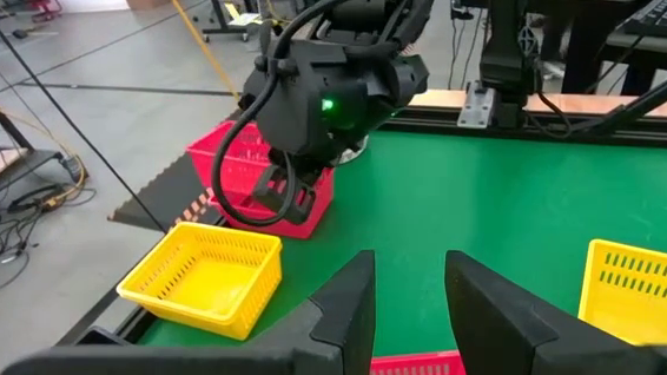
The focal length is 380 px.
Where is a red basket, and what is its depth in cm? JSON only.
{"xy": [242, 175], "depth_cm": 46.2}
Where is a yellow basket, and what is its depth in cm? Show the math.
Location: (204, 281)
Edge pixels: (145, 257), (272, 292)
Span in the image = √((272 − 145)² + (292 − 257)²) = 132 px
Physical span ≈ 15.4 cm
Distance = focal length × physical span / span in the image = 380 × 15.4 / 132 = 44.3 cm
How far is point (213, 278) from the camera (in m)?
0.477
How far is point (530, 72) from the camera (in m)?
0.577
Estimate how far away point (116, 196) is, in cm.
216.4
